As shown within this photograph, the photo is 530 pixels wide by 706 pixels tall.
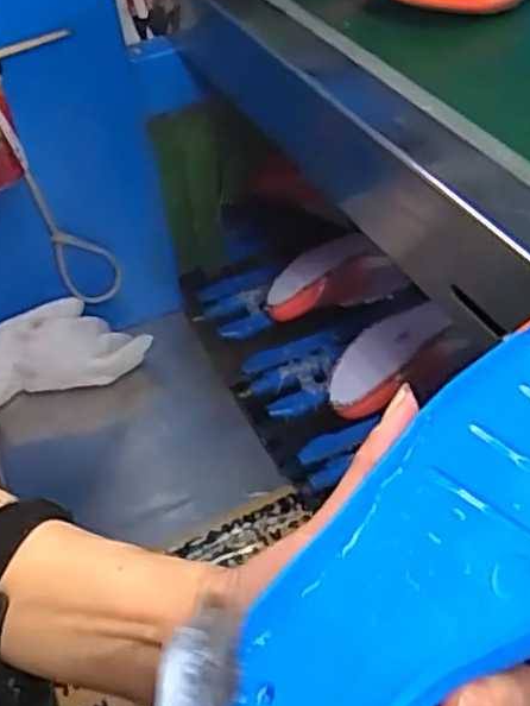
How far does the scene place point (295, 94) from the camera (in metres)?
0.525

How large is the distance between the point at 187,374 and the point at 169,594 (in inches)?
21.16

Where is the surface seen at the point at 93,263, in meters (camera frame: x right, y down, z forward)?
(-0.178, -0.094, 0.835)

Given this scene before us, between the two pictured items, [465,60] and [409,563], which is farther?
[465,60]

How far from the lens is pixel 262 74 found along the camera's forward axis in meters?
0.555

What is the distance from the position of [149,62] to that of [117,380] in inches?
12.78

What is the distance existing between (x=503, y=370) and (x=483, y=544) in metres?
0.062

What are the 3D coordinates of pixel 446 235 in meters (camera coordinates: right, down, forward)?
(0.103, -0.067, 0.455)

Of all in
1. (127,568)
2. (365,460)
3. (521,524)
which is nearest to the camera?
(521,524)

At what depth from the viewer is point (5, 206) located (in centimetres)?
75.4

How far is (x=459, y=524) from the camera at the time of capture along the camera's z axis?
0.279m

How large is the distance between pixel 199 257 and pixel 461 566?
0.756 metres

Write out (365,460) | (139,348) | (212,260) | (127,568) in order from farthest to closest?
(212,260), (139,348), (127,568), (365,460)

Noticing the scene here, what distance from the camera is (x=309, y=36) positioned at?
0.550 meters

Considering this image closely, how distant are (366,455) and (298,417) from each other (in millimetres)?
544

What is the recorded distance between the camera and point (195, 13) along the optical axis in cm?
74.1

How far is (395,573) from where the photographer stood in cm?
28.1

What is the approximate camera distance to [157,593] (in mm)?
330

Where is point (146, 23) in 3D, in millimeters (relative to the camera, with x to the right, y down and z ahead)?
(-113, -315, 749)

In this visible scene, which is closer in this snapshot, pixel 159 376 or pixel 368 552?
pixel 368 552

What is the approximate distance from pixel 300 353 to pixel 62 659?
58.7cm

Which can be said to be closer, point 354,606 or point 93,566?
point 354,606

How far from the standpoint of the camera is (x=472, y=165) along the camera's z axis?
41.5cm
